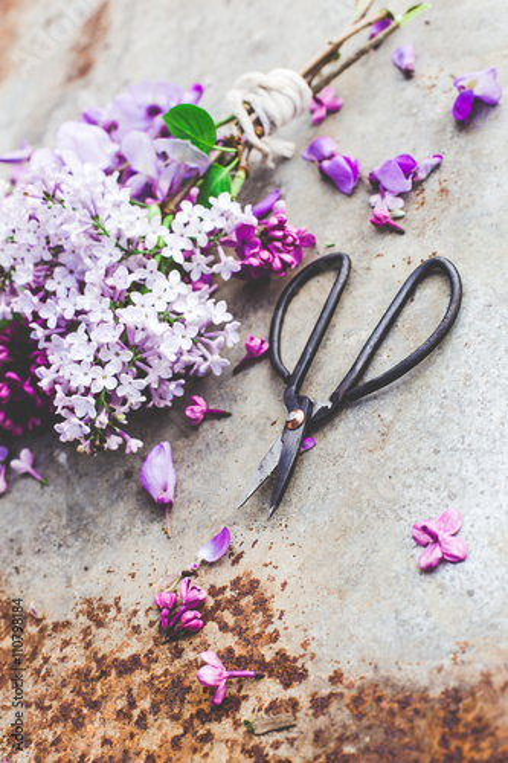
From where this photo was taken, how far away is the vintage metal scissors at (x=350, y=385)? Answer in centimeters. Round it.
32 centimeters.

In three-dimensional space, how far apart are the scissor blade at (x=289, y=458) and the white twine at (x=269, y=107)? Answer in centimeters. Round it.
14 centimeters.

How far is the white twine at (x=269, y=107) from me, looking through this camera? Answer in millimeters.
373 millimeters.

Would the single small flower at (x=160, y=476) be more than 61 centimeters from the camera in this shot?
Nope.

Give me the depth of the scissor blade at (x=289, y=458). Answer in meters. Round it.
0.32 meters.

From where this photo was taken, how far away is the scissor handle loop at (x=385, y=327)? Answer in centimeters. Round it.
33 centimeters.

